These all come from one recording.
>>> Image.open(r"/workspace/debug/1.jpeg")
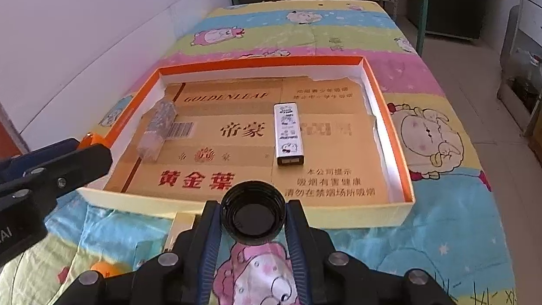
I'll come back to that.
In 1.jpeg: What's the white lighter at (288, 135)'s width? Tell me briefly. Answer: About 25 millimeters across.
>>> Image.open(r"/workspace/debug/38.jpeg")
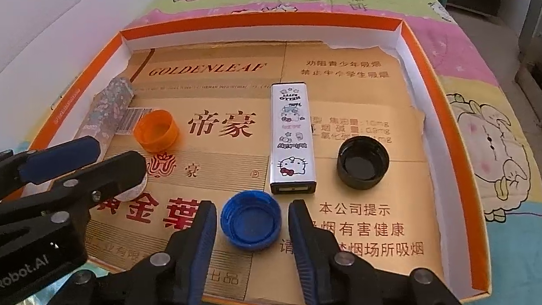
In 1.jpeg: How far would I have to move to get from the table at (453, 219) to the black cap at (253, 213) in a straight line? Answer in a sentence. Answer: They're about 180 millimeters apart.
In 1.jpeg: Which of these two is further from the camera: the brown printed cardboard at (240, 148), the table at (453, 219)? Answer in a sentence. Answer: The brown printed cardboard sits farther back.
